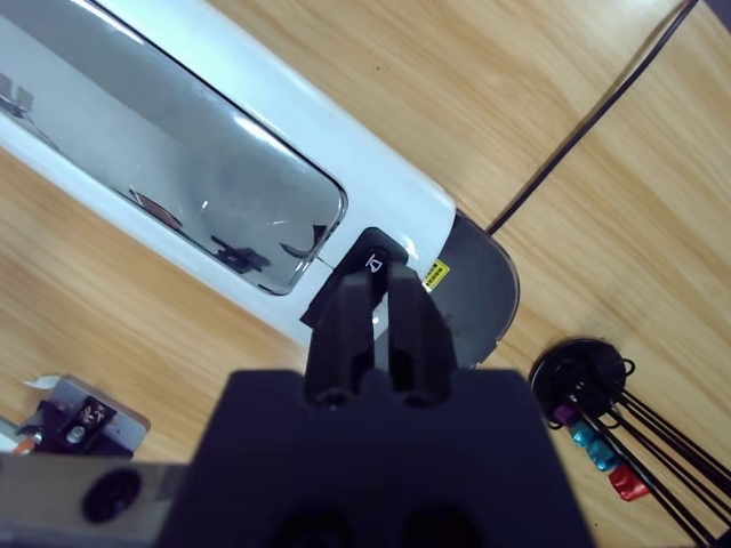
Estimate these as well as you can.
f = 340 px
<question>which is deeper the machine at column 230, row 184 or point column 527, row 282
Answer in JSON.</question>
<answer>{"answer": "point column 527, row 282"}</answer>
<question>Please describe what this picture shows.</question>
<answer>A dark gripper is positioned over the end of a white appliance with a reflective panel, with a black wire stand holding small colourful items nearby on a wood-grain surface.</answer>
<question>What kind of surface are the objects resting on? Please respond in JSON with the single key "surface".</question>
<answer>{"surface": "light wood-grain surface"}</answer>
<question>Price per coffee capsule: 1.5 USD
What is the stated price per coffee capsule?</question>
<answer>1.5 USD</answer>
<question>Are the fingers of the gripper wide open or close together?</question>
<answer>Close together, nearly closed</answer>
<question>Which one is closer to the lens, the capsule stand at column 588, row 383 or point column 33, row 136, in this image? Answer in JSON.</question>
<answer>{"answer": "point column 33, row 136"}</answer>
